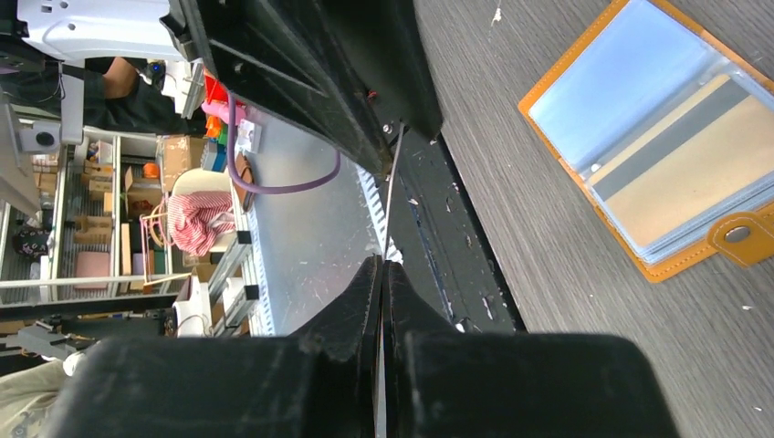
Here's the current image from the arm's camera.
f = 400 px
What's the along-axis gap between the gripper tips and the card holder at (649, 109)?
11.5 cm
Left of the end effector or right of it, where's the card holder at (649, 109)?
Right
